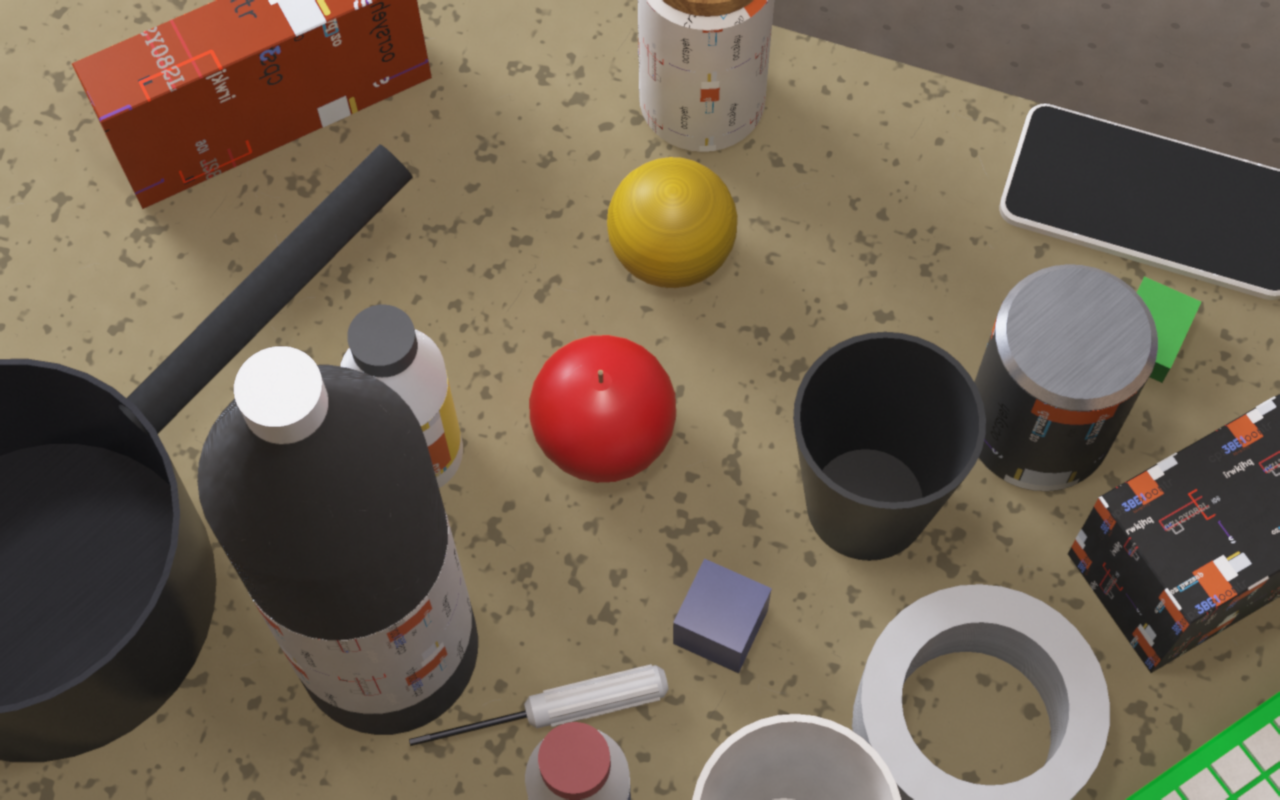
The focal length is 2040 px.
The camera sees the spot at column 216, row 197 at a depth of 42.9 in.
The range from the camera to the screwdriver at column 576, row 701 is 37.8 in.
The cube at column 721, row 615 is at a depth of 37.7 in.
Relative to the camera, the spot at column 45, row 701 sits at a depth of 34.8 in.
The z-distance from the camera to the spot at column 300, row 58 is 41.0 in.
